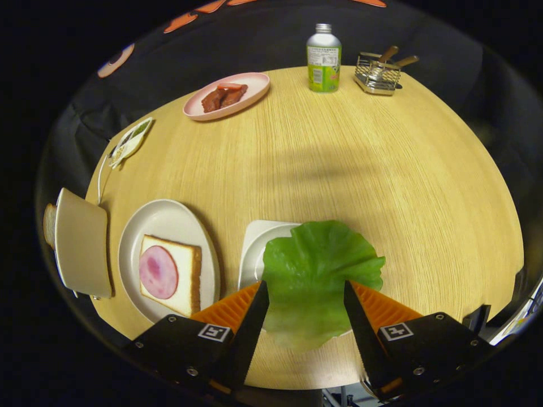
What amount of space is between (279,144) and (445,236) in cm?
27.0

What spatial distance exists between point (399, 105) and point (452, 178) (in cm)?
20.5

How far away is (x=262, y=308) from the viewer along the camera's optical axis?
0.12m

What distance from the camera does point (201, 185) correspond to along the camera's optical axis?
0.26 meters

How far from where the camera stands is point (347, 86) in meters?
0.31

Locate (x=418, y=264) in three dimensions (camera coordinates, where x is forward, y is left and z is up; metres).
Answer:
(0.147, -0.159, -0.078)

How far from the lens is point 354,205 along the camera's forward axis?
196 millimetres

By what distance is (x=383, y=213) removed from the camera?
18.3 cm

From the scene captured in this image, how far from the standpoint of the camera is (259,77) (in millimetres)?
361

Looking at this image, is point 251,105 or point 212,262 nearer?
point 212,262

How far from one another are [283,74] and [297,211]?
0.45 meters

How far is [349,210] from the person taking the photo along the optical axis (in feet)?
0.64

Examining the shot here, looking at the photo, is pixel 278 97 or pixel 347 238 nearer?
pixel 347 238

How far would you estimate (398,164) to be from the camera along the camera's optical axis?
20.3 cm

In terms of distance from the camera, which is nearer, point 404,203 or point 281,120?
point 404,203

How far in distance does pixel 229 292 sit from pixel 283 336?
87 mm

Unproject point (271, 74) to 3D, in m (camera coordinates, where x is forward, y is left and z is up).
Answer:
(0.398, 0.025, 0.412)

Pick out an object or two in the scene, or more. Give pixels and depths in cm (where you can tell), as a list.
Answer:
- leafy greens [313,277]: 14.3 cm
- toaster [81,243]
- plate [166,220]: 24.1 cm
- small white tray [254,249]: 20.1 cm
- worktop [392,169]: 20.2 cm
- bread [189,271]: 19.0 cm
